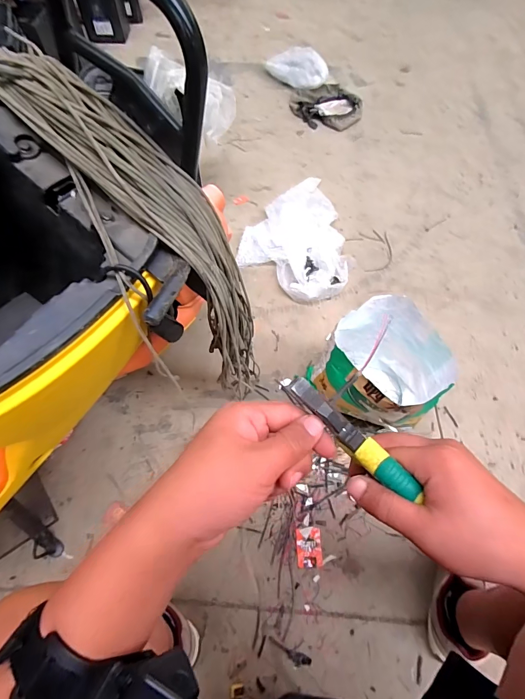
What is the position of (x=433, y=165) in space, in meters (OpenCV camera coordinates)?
(0.669, -0.721, 1.413)

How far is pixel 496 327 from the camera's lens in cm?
101.2

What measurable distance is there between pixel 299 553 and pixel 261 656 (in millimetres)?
179

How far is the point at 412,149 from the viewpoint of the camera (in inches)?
56.34

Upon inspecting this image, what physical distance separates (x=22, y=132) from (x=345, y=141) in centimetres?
136.3

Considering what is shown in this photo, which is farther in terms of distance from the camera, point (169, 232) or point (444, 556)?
point (169, 232)

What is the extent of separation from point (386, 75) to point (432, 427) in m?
1.813

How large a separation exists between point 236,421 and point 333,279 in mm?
895

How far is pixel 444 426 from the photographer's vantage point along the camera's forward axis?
86.0 centimetres

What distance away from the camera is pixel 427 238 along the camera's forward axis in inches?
46.75

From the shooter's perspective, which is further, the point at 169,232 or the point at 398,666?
the point at 398,666

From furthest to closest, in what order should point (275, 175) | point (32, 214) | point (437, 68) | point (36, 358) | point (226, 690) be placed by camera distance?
point (437, 68) → point (275, 175) → point (226, 690) → point (32, 214) → point (36, 358)

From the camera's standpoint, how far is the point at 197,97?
0.319 meters

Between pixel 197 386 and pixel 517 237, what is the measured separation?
1.149m

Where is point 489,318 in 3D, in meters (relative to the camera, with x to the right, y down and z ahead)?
(0.654, -0.090, 1.033)

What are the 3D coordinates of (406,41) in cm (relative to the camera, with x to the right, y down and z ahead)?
(75.9, -162.5, 191.0)

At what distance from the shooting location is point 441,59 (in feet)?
6.057

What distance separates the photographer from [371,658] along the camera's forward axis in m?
0.647

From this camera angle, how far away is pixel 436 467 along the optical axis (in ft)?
0.795

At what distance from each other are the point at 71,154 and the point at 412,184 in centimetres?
129.5

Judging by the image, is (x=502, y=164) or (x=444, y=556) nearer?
(x=444, y=556)

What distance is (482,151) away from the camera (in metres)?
1.416

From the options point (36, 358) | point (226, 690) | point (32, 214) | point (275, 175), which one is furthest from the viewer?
point (275, 175)
